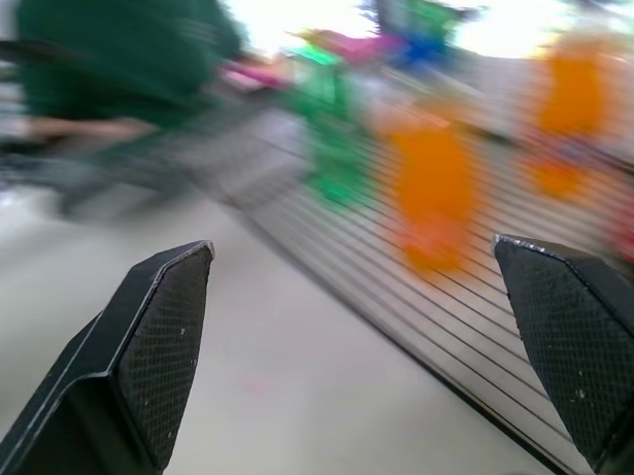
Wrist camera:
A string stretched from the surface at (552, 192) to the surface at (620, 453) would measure 0.305 m.
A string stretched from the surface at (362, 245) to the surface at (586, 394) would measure 0.266 m.
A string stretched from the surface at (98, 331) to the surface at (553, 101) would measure 0.320 m.
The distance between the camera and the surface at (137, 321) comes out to 0.064 m.
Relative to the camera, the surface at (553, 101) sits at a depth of 0.285 m.
